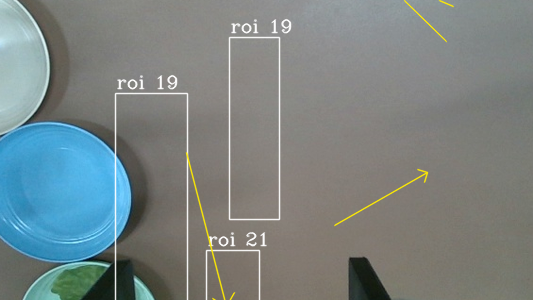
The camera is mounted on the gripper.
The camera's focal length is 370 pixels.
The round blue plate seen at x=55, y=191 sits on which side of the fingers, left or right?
left

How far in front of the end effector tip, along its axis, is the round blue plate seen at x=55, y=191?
33.6 centimetres

